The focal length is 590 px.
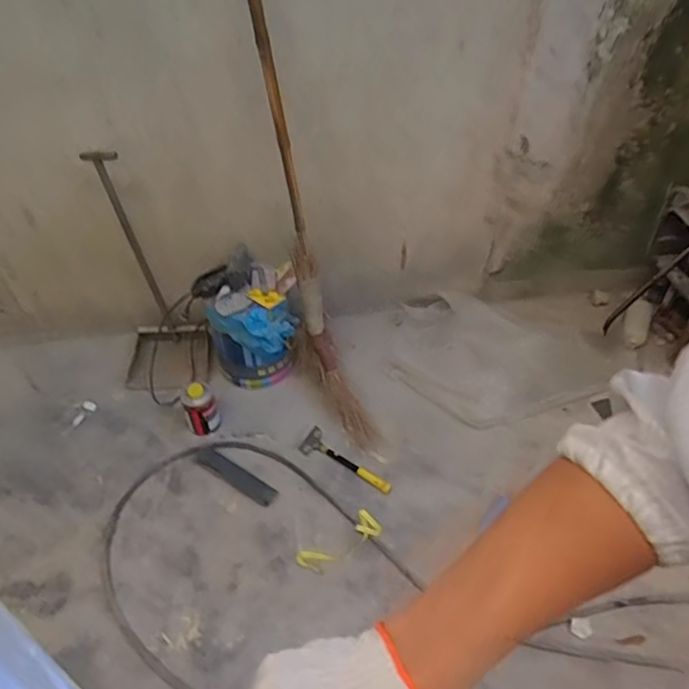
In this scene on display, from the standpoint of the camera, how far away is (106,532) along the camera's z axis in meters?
1.589

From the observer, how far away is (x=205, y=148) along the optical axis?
5.545 ft

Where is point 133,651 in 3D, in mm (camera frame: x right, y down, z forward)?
(-484, 702, 1340)

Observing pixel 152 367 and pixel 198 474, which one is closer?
pixel 198 474

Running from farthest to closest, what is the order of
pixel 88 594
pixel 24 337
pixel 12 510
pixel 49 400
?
1. pixel 24 337
2. pixel 49 400
3. pixel 12 510
4. pixel 88 594

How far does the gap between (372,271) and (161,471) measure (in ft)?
3.185

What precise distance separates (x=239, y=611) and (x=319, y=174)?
1.278 metres

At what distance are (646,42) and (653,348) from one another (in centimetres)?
97.7

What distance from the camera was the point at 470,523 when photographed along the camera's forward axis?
64.68 inches

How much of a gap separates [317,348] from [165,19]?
0.969 m

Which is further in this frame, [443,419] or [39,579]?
[443,419]

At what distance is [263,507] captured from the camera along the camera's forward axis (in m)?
1.631

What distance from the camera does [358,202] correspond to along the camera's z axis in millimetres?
1923

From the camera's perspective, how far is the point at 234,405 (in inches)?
74.43

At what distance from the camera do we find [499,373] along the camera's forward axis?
6.285 feet

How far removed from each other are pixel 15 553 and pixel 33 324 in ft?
2.676

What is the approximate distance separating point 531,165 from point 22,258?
1.649 m

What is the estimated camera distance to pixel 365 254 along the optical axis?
204.7 centimetres

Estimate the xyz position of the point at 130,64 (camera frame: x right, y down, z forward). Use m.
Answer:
(-0.551, -0.721, 1.507)

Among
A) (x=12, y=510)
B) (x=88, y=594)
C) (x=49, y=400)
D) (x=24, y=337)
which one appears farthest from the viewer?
(x=24, y=337)

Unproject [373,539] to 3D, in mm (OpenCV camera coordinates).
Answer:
(77, 517, 1551)

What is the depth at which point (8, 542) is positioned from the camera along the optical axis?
158.9 centimetres

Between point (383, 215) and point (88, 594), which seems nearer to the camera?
point (88, 594)
